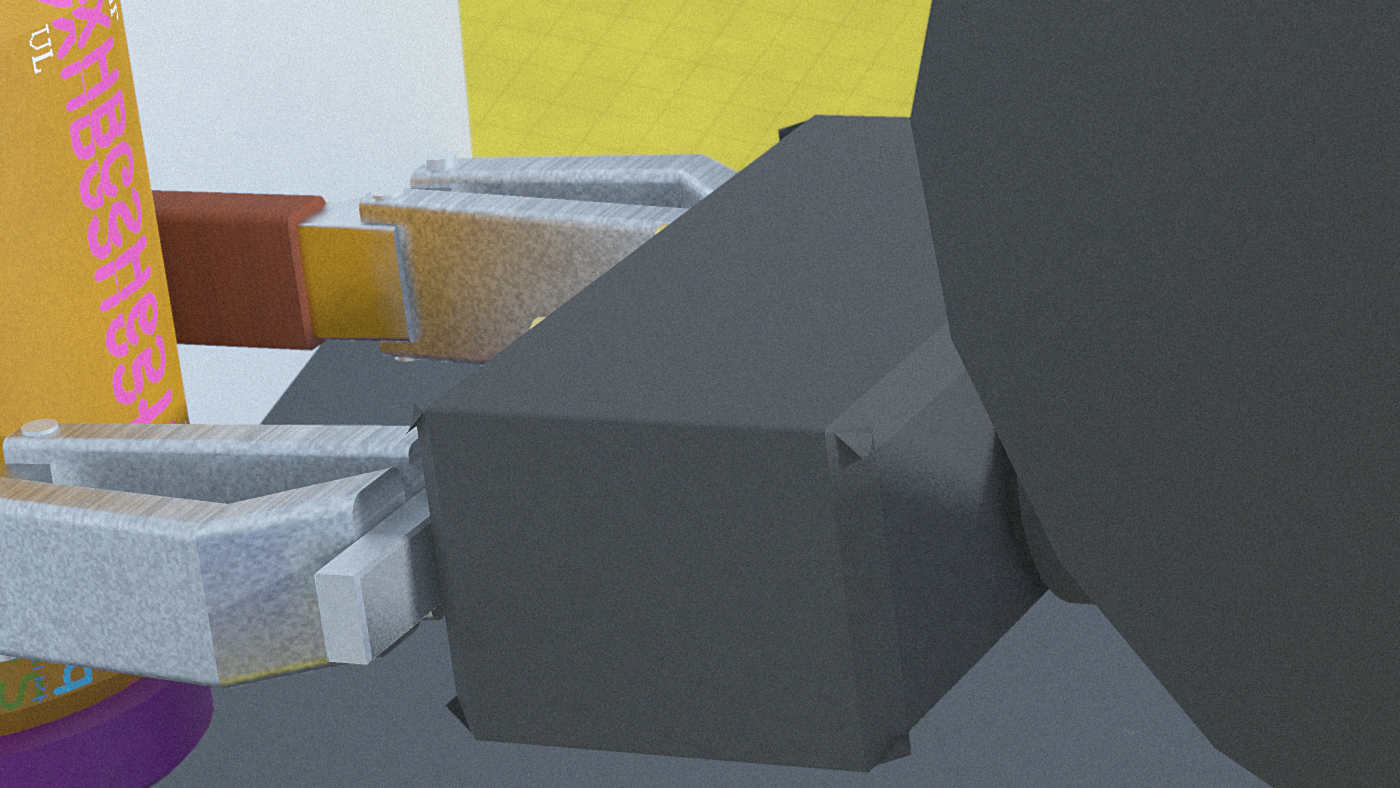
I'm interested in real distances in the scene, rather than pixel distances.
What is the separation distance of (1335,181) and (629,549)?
0.23 meters

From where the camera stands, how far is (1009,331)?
0.43 m

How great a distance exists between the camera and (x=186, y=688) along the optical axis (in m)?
0.73

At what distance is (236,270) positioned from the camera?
739 mm

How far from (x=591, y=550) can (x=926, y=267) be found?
5.8cm

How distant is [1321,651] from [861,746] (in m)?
0.20

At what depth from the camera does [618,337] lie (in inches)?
24.99

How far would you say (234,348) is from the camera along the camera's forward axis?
1.03 m

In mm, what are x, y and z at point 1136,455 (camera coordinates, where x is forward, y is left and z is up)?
(423, -34, -5)

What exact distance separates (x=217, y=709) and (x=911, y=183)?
13.19 inches

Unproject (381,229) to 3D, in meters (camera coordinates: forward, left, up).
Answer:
(0.728, 0.043, 0.022)

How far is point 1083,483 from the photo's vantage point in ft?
1.41

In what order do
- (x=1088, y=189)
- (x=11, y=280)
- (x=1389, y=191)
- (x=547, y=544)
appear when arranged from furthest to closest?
(x=11, y=280)
(x=547, y=544)
(x=1088, y=189)
(x=1389, y=191)

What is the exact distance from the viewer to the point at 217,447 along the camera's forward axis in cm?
64.6

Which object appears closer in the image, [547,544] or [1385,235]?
[1385,235]

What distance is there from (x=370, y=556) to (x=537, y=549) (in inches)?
0.75

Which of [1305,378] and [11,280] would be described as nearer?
[1305,378]

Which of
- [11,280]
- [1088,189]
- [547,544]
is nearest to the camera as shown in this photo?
[1088,189]

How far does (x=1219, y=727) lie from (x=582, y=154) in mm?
2234

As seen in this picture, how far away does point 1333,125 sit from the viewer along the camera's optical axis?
38.6 centimetres

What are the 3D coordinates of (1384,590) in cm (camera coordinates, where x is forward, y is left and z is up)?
(40.5, -5.1, -1.5)

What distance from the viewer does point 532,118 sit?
2685 mm
